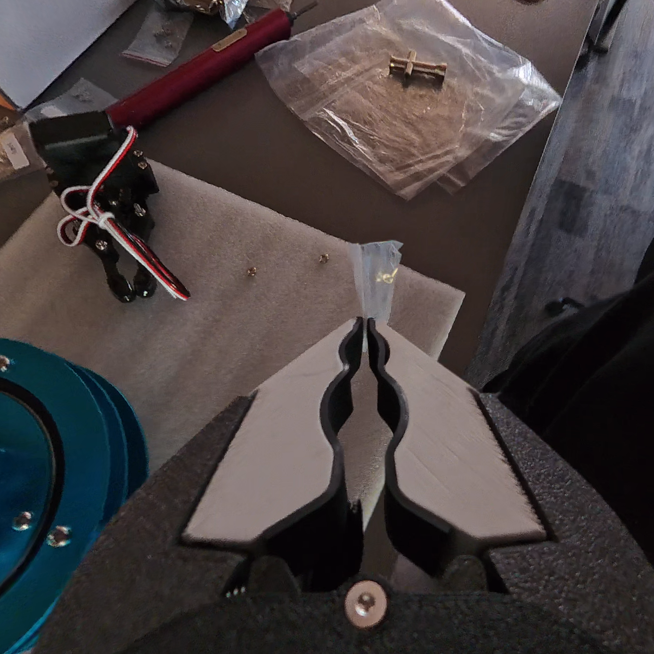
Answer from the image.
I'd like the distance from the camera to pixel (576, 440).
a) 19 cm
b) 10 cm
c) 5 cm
a
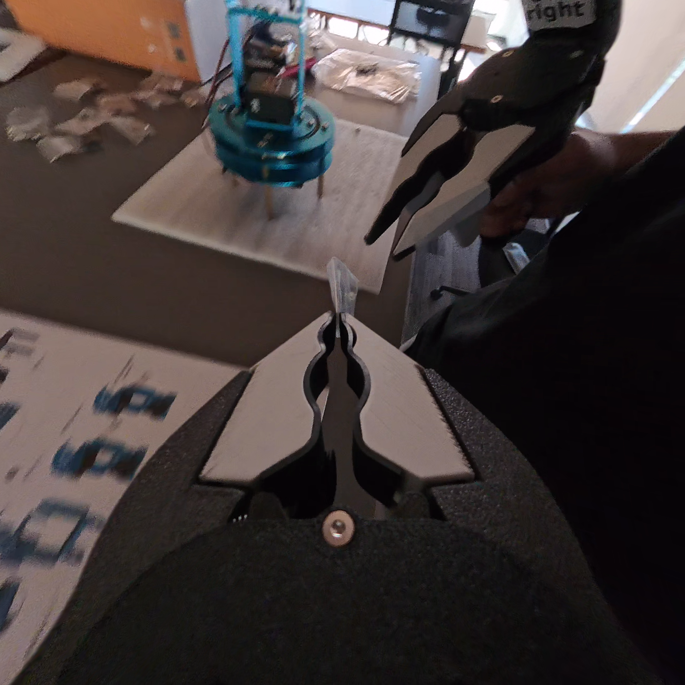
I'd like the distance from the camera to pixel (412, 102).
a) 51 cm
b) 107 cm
a
